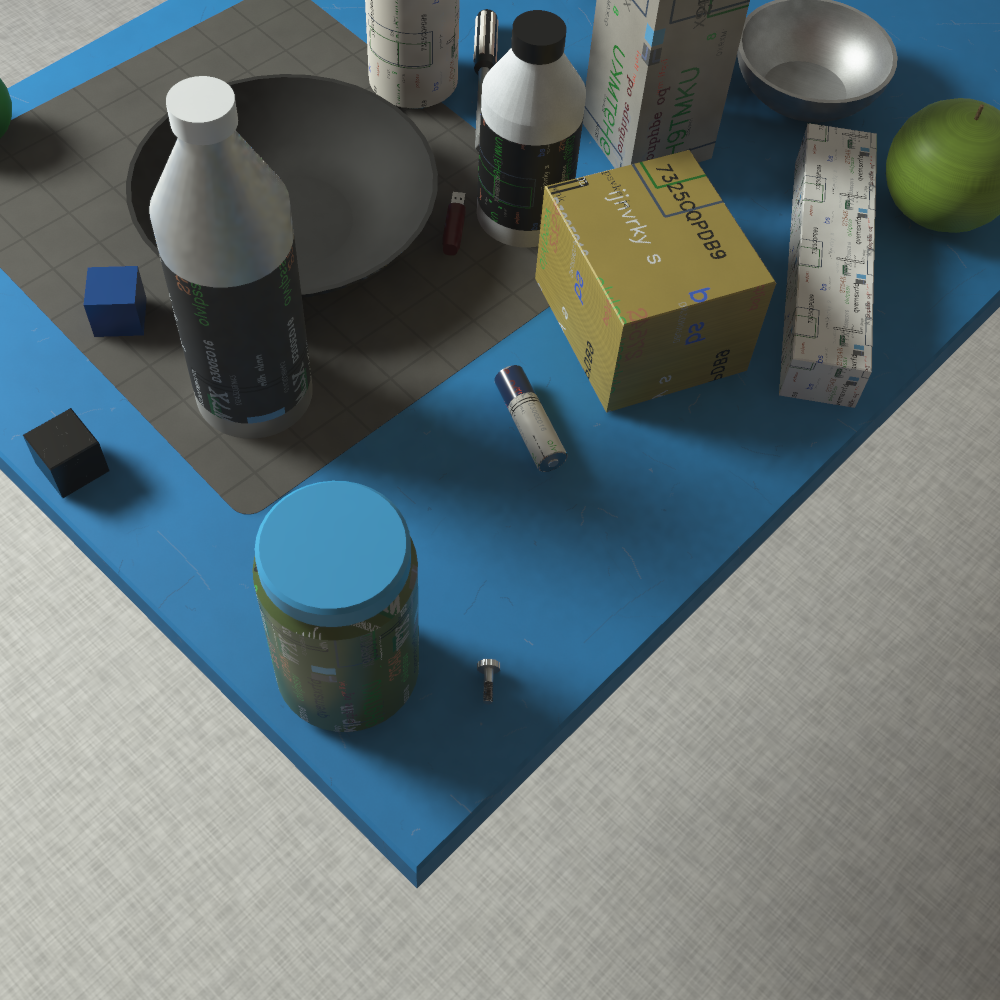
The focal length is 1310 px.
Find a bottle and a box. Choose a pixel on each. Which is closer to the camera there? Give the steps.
Bottle: pixel (231, 268), depth ≈ 62.5 cm
Box: pixel (650, 279), depth ≈ 71.5 cm
Comparison: 62.5 < 71.5
Closer to the camera: bottle
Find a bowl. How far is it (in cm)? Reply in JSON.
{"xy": [815, 58], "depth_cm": 93.2}
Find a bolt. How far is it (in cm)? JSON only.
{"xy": [488, 673], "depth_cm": 66.5}
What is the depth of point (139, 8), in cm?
233.6
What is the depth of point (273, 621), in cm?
56.8
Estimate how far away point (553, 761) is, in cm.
162.4
